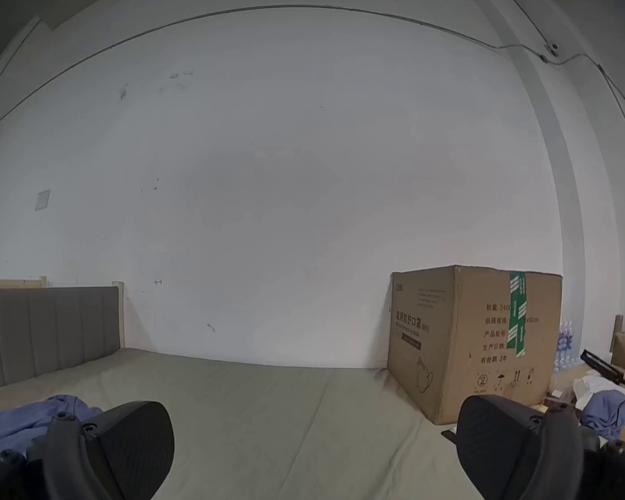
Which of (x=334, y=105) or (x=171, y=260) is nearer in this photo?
(x=171, y=260)

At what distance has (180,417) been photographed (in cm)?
56.6

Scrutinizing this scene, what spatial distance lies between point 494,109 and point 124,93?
281.7 cm

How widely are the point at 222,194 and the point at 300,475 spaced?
50.74 inches

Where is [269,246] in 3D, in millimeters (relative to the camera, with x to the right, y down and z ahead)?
(-215, -21, 1281)

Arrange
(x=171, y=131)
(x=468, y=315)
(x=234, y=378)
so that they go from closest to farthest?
(x=468, y=315) < (x=234, y=378) < (x=171, y=131)

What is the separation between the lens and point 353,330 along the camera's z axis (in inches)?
48.34

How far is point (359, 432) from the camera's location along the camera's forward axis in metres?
0.577

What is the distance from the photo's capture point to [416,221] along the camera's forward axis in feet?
4.284

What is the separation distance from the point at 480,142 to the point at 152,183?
6.842 feet

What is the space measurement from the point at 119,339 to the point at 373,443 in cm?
140.6

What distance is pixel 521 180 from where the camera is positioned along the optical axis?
1.359 m

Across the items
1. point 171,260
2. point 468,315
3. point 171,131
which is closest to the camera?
point 468,315

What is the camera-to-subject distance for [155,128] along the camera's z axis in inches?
54.18

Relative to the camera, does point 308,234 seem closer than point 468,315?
No

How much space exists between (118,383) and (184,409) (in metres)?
0.350

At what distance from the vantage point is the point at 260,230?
4.234 ft

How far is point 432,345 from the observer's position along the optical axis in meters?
0.740

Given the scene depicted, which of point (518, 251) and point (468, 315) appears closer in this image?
point (468, 315)

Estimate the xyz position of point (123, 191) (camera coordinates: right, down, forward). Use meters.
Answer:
(-1.184, -0.406, 1.314)

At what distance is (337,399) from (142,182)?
1578 millimetres

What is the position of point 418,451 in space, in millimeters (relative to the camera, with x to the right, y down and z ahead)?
(270, 494, 465)

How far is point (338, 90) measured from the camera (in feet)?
4.639
